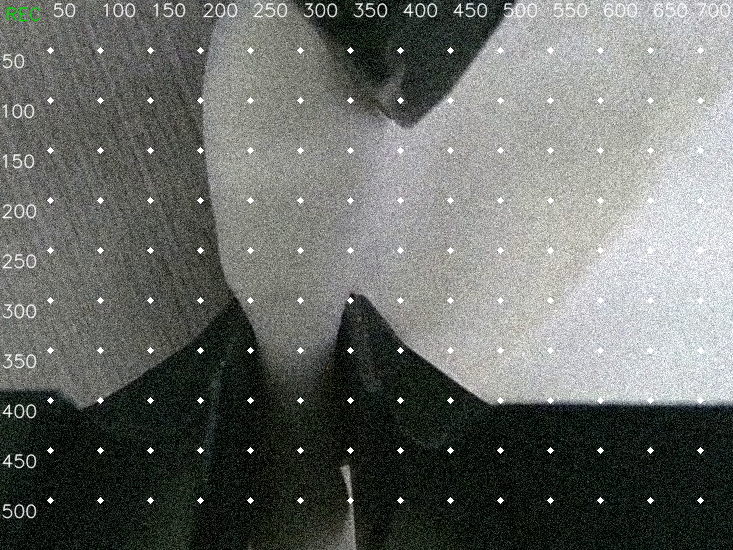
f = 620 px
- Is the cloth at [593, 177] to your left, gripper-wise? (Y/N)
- N.
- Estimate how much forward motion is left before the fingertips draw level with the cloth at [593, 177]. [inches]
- 1.5 inches.
